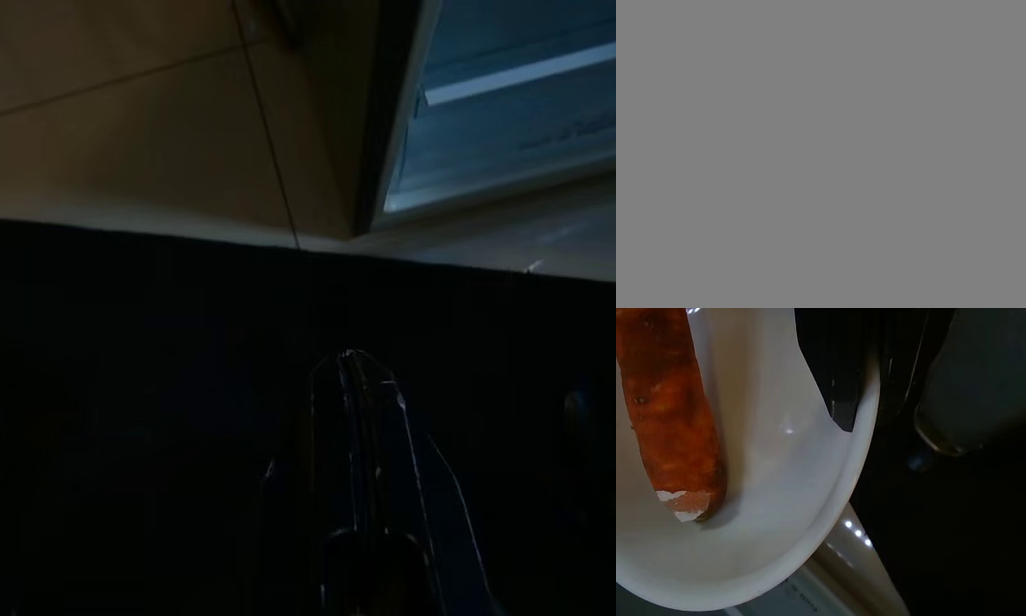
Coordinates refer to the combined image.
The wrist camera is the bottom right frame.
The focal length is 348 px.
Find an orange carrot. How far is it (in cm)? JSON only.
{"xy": [661, 385], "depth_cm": 12.5}
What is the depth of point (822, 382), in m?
0.08
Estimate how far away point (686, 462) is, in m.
0.13
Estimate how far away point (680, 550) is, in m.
0.14
